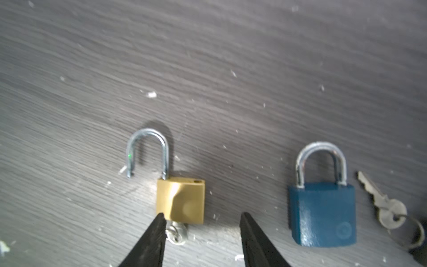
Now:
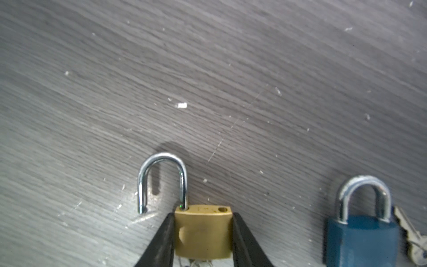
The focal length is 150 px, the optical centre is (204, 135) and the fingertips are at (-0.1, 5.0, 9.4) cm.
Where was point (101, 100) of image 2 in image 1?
[89, 97]
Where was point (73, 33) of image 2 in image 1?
[65, 46]
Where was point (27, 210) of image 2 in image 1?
[41, 189]
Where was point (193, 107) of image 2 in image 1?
[161, 95]
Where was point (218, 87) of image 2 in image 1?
[180, 76]
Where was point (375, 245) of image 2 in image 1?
[330, 205]
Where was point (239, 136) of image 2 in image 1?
[202, 116]
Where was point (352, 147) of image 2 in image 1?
[309, 117]
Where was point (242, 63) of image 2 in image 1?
[199, 53]
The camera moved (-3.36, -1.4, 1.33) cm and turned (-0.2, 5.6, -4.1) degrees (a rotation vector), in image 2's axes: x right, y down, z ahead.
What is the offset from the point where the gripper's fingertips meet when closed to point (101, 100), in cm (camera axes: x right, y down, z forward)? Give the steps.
Same point in image 1: (89, 97)
Lens distortion: small
With the camera's turn undone = (89, 97) rotated by (0.2, -5.6, 4.1) degrees = (67, 84)
Disparity in x = 67 − 101 = -34 px
Pixels from centre = 67 − 204 = -137 px
Depth = (focal length × move right − pixels from centre × move ahead) / disparity = (150 × (-3.36) − (-137) × 1.33) / (-34) = (-504 − (-182.21)) / (-34) = -321.79 / (-34) = 9.5 cm
Right of the camera = (x − centre x) × depth / focal length = (101 − 204) × 9.5 / 150 = -6.5 cm
Down from the camera = (y − centre y) × depth / focal length = (100 − 135) × 9.5 / 150 = -2.2 cm
Offset = (right, down, depth) − fingertips = (-6.5, -2.2, 9.5) − (-0.1, 5.0, 9.4) = (-6.4, -7.2, 0.1) cm
Would closing now pinch that exact spot? no
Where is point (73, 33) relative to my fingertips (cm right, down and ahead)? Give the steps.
Same point in image 1: (65, 46)
Lens distortion: small
With the camera's turn undone = (65, 46) rotated by (0.2, -5.6, 4.1) degrees = (42, 25)
Disparity in x = 42 − 73 = -31 px
Pixels from centre = 42 − 204 = -162 px
Depth = (focal length × move right − pixels from centre × move ahead) / disparity = (150 × (-3.36) − (-162) × 1.33) / (-31) = (-504 − (-215.46)) / (-31) = -288.54 / (-31) = 9.3 cm
Right of the camera ≈ -8.1 cm
Down from the camera ≈ -6.0 cm
Offset = (right, down, depth) − fingertips = (-8.1, -6.0, 9.3) − (-0.1, 5.0, 9.4) = (-8.0, -11.0, -0.1) cm
Would closing now pinch that exact spot? no
